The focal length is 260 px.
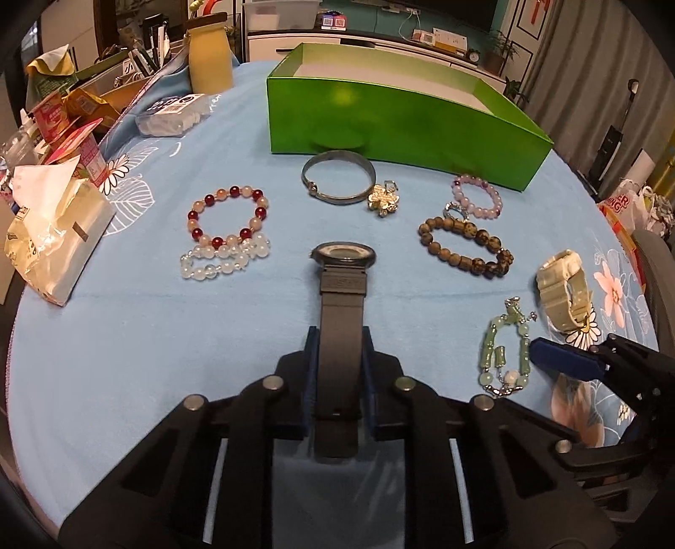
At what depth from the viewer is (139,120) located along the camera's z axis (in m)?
0.208

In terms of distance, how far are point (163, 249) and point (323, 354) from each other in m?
0.128

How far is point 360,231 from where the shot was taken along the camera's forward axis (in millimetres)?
171

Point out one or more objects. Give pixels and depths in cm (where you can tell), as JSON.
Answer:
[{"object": "lilac bead bracelet", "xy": [477, 197]}, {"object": "gold flower charm", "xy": [383, 201], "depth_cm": 17.4}, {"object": "cream watch", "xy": [565, 292]}, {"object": "black watch", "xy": [342, 296], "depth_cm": 11.9}, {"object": "metal bangle", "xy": [338, 178]}, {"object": "clear bead bracelet", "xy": [224, 260]}]

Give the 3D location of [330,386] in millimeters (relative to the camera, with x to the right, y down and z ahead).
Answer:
(-3, 50, 102)

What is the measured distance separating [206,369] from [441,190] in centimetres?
21.8

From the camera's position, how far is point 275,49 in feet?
3.934

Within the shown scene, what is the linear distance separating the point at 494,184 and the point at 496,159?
3.6cm

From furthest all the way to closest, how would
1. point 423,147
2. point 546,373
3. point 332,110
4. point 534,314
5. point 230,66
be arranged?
point 230,66 → point 423,147 → point 332,110 → point 534,314 → point 546,373

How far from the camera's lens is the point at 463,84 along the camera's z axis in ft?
0.953

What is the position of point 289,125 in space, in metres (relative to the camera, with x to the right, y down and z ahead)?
(-0.039, -0.116, 0.188)

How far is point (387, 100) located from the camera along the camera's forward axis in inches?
6.51

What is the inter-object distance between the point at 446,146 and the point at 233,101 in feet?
0.892

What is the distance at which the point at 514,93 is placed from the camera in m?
1.658

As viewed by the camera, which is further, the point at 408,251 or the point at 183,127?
the point at 183,127

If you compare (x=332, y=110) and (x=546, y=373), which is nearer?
(x=546, y=373)

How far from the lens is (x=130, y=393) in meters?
0.096

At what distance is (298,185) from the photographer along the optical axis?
7.48 inches
